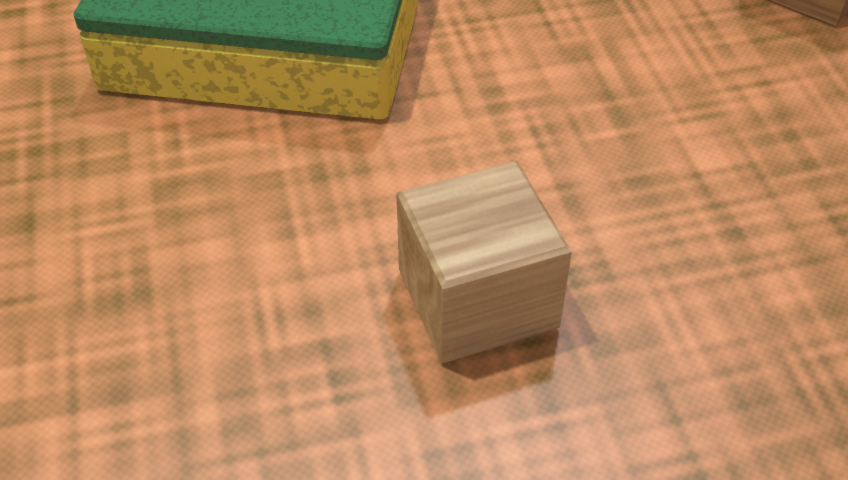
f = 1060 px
Tell me which of the point at (417, 17) and the point at (523, 338) sits nearer to the lens.
the point at (523, 338)
What's the z-distance of the cube seen at (481, 260) from the camera? Answer in millimetres.
around 230 millimetres
Where along the depth axis is the point at (350, 207), counting from the camera? Answer in millimetres.
around 282 millimetres
What depth would a depth sensor at the camera report for the point at (540, 85)? Answer in millimetres.
around 313 millimetres
If I'm looking through this camera, how far away is the point at (436, 235)? Answer in millimetres.
around 235 millimetres
In this picture, how far from the camera is the point at (513, 274)? Answer in millimetres.
around 231 millimetres
How far is the point at (537, 275) from where the picture was taken? Answer in millimetres.
around 235 millimetres
Give me the direct distance from the cube seen at (481, 260) to the point at (523, 338). Answer in millimetres.
around 31 millimetres
